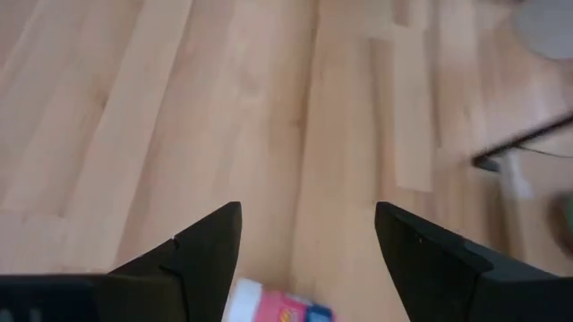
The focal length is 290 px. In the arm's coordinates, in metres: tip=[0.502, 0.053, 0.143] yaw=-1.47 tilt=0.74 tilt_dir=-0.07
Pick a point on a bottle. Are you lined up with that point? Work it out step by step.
Bottle: at (276, 307)
Where the gripper would land if lowered straight down: (271, 246)
Error right in the picture ≈ 0.001 m
Error up in the picture ≈ -0.043 m
Picture right, in the arm's axes = (cos(yaw), sin(yaw)) = (cos(-1.47), sin(-1.47)) = (0.101, -0.995)
Picture up, in the arm's axes = (-sin(yaw), cos(yaw)) = (0.995, 0.101)
Move = error right × picture right + error up × picture up = 0.001 × (0.101, -0.995) + (-0.043) × (0.995, 0.101) = (-0.043, -0.005) m
Goal = tip + move = (0.502, 0.053) + (-0.043, -0.005) = (0.459, 0.048) m
Length of the move = √((-0.043)² + (-0.005)²) = 0.043 m
Lined up (within 0.02 m)? 0.043 ≥ 0.02, so no
